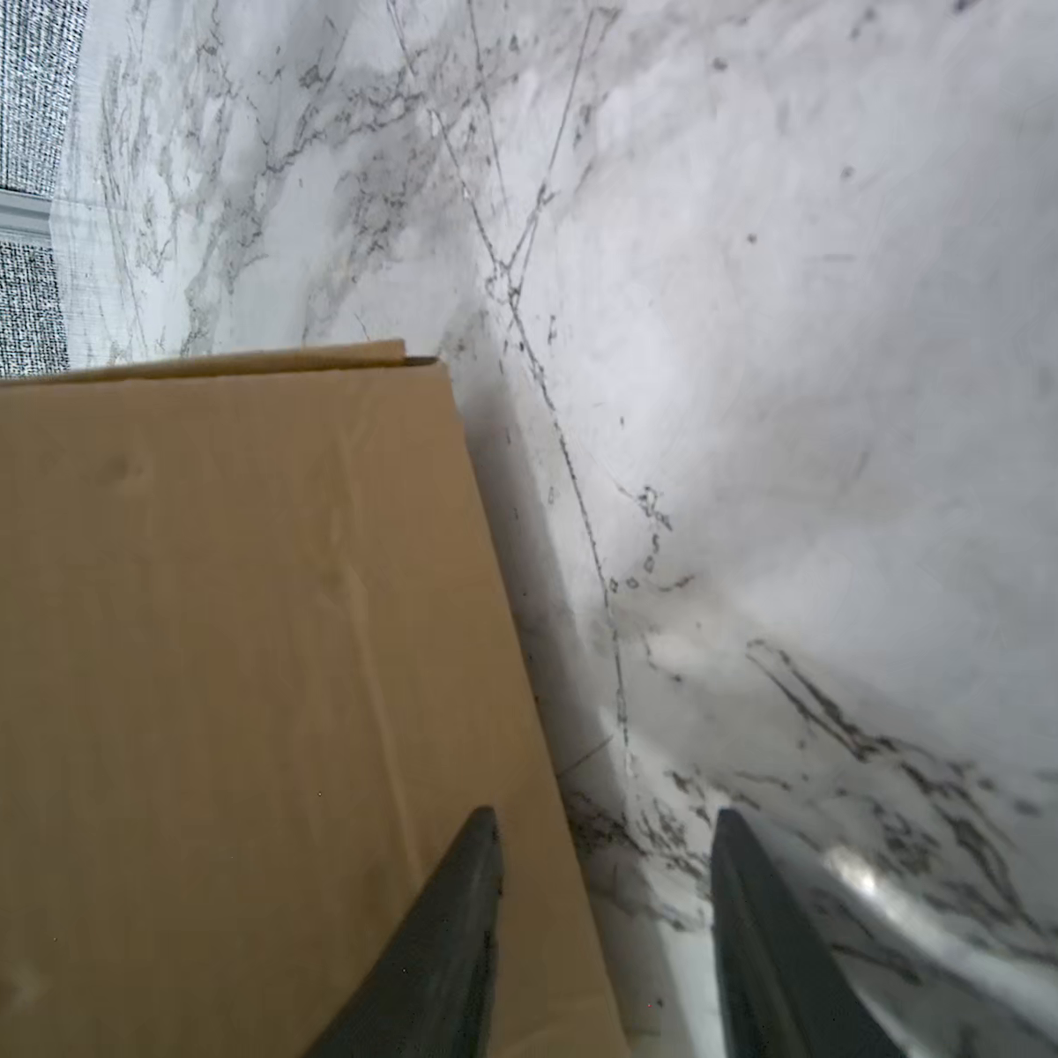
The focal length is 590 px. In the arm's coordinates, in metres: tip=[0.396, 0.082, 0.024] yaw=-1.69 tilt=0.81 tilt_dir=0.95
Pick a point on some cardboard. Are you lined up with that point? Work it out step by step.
Cardboard: pixel (159, 699)
Going straight down, the gripper lands at: (671, 810)
Gap right in the picture ≈ -0.041 m
Gap up in the picture ≈ 0.027 m
Picture right, in the arm's axes = (cos(yaw), sin(yaw)) = (cos(-1.69), sin(-1.69)) = (-0.119, -0.993)
Picture up, in the arm's axes = (-sin(yaw), cos(yaw)) = (0.993, -0.119)
Move = gap right × picture right + gap up × picture up = -0.041 × (-0.119, -0.993) + 0.027 × (0.993, -0.119) = (0.032, 0.037) m
Goal = tip + move = (0.396, 0.082) + (0.032, 0.037) = (0.428, 0.119) m
Length of the move = √(0.032² + 0.037²) = 0.049 m
Lined up (within 0.02 m)? 0.049 ≥ 0.02, so no
